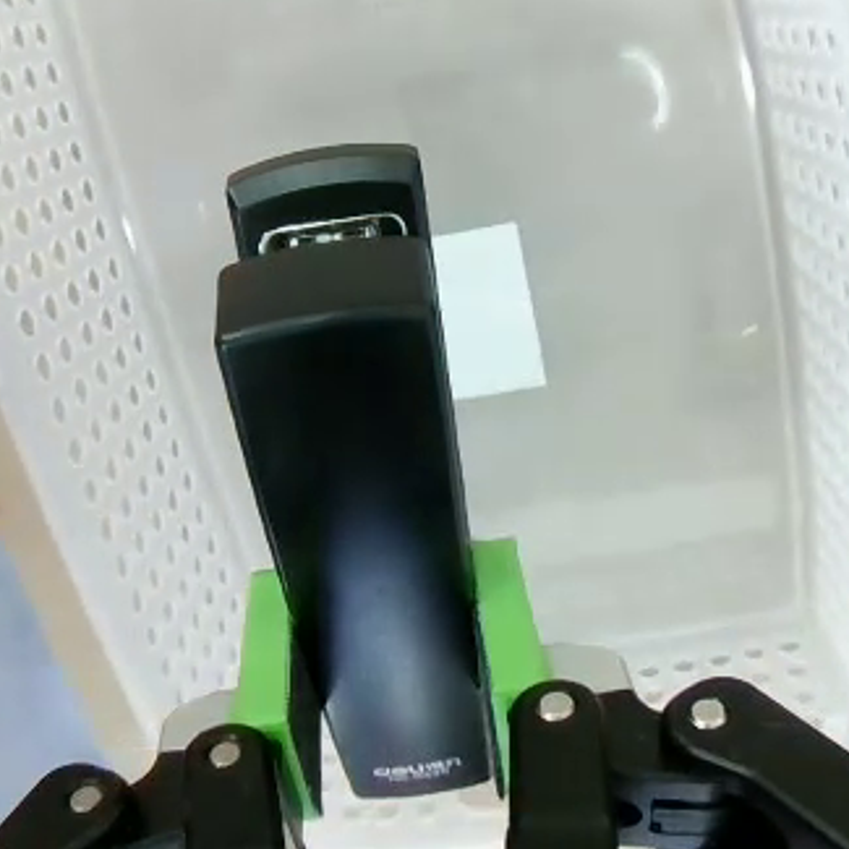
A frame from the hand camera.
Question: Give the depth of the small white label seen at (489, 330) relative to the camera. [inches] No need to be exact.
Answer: 11 inches

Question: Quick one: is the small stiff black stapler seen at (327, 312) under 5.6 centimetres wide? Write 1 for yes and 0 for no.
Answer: 1

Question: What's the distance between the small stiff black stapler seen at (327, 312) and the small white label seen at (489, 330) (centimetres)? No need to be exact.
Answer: 17 centimetres

